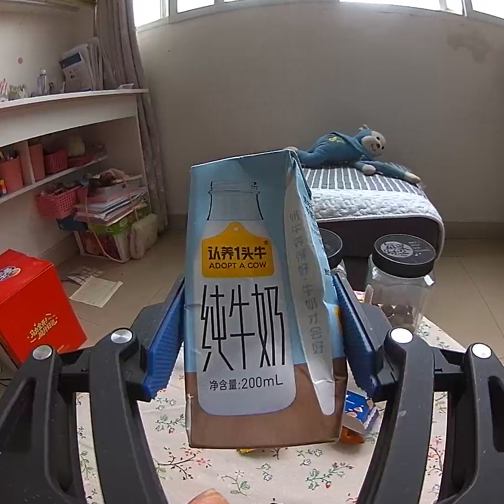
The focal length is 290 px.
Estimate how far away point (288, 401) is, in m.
0.077
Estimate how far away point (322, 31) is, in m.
1.005
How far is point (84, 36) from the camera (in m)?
1.059
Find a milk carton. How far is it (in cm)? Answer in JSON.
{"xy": [266, 373], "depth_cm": 8.3}
